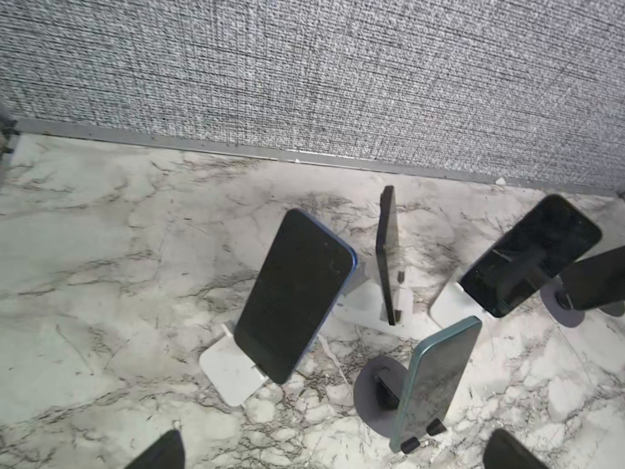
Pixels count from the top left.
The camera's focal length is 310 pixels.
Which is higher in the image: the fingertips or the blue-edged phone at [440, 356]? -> In the image, the blue-edged phone at [440, 356] appears higher than the fingertips.
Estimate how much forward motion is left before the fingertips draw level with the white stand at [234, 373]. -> The gripper's remaining advance to be level with the white stand at [234, 373] is 189 mm.
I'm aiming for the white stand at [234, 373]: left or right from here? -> The side of the gripper that the white stand at [234, 373] is on is the left.
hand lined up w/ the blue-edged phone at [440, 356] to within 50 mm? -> No
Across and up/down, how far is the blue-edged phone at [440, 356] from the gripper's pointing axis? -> In the gripper's frame, pointing the fingers straight at the blue-edged phone at [440, 356] calls for a shift of 86 mm to the right and 74 mm down.
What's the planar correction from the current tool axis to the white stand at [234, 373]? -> The sideways and vertical offset from the gripper's axis to the white stand at [234, 373] is 104 mm to the left and 150 mm down.
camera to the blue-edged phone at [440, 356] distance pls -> The distance from the camera to the blue-edged phone at [440, 356] is 240 mm.
